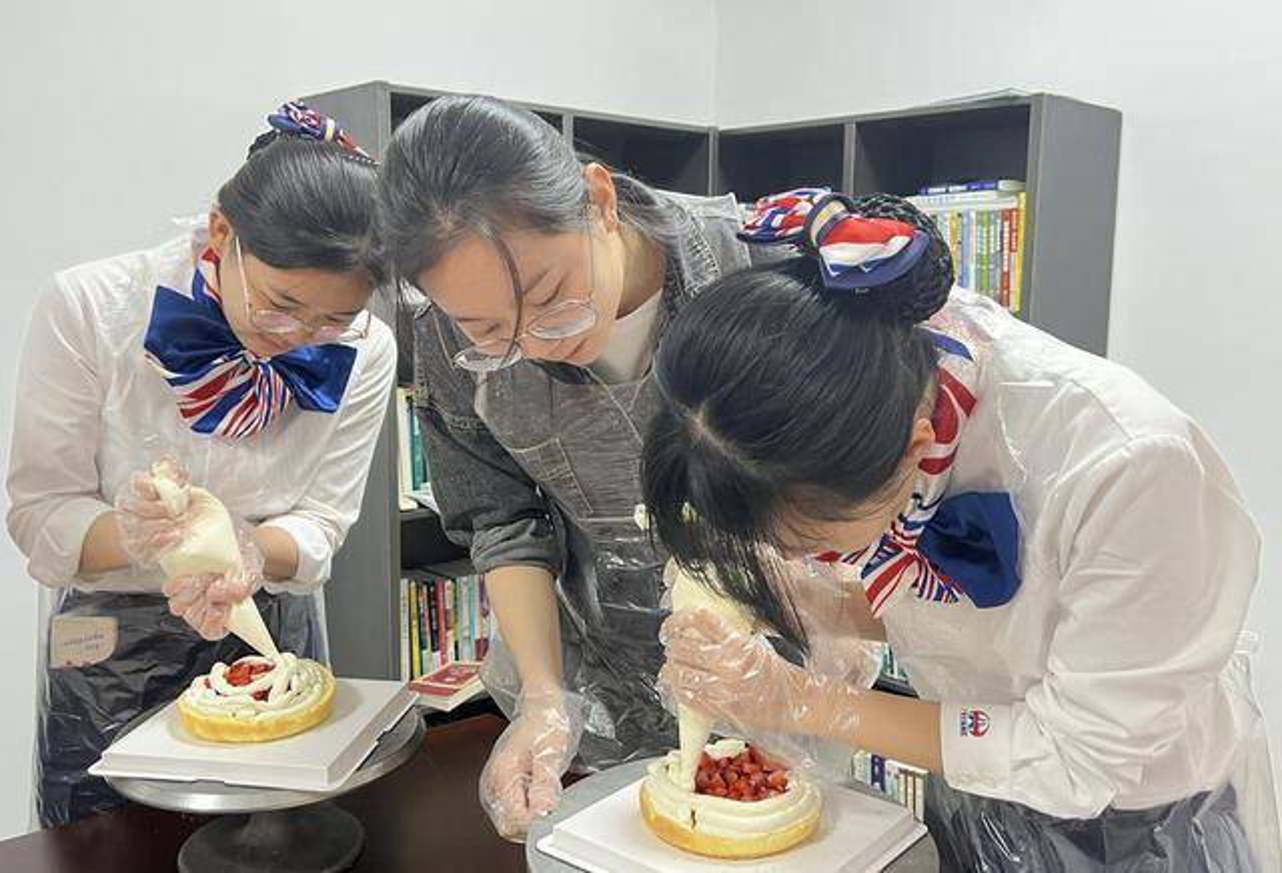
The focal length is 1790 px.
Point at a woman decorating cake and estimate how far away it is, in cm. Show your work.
Position in the image: (549, 415)
Opposite edges: (519, 109), (555, 799)
Apparent size = sqrt((555 - 519)**2 + (799 - 109)**2) = 691 px
Physical size ~ 63.7 cm
Distance from the camera = focal length * physical size / apparent size = 1790 * 63.7 / 691 = 165.0 cm
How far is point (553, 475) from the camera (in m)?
1.72
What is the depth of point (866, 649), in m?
1.56
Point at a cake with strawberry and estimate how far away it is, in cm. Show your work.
Position in the image: (730, 803)
Opposite edges: (642, 795), (818, 809)
Apparent size = sqrt((818 - 642)**2 + (809 - 795)**2) = 177 px
Physical size ~ 13.9 cm
Distance from the camera = focal length * physical size / apparent size = 1790 * 13.9 / 177 = 140.6 cm
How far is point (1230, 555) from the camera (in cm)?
128.2
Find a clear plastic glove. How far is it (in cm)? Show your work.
Position in the image: (750, 681)
Opposite edges: (660, 637), (858, 725)
Apparent size = sqrt((858 - 660)**2 + (725 - 637)**2) = 217 px
Physical size ~ 17.2 cm
Distance from the camera = focal length * physical size / apparent size = 1790 * 17.2 / 217 = 141.9 cm
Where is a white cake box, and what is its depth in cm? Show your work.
Position in the image: (265, 759)
Opposite edges: (93, 771), (409, 707)
Apparent size = sqrt((409 - 93)**2 + (771 - 707)**2) = 322 px
Physical size ~ 27.7 cm
Distance from the camera = focal length * physical size / apparent size = 1790 * 27.7 / 322 = 154.0 cm
